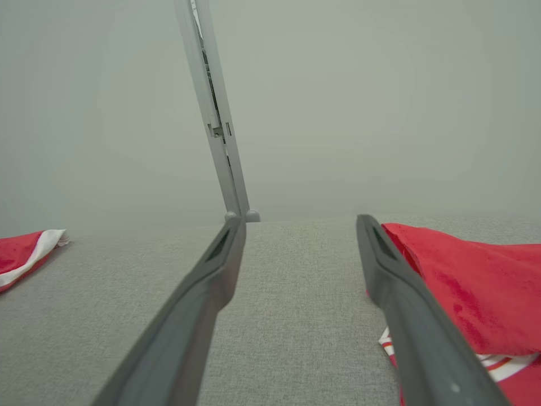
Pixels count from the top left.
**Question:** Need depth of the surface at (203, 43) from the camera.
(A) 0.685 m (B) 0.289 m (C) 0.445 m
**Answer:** (A)

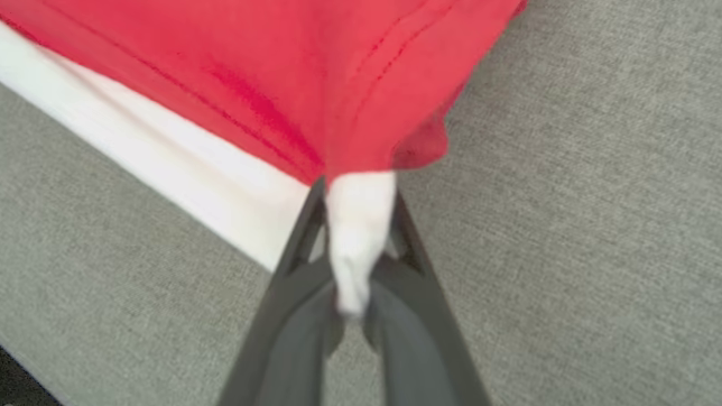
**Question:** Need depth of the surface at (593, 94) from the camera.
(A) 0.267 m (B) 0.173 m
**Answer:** (B)

